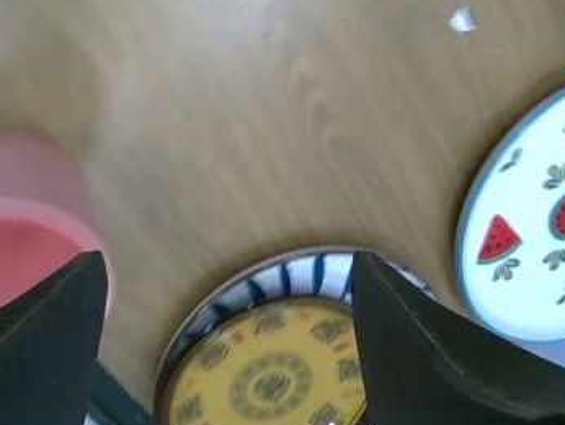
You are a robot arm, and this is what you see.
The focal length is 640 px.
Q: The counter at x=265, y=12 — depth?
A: It's 32.2 cm away.
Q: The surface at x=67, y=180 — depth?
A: It's 28.2 cm away.
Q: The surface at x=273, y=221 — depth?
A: It's 38.4 cm away.
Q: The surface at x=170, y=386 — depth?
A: It's 38.6 cm away.
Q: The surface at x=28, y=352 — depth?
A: It's 9.6 cm away.
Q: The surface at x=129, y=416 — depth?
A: It's 42.3 cm away.
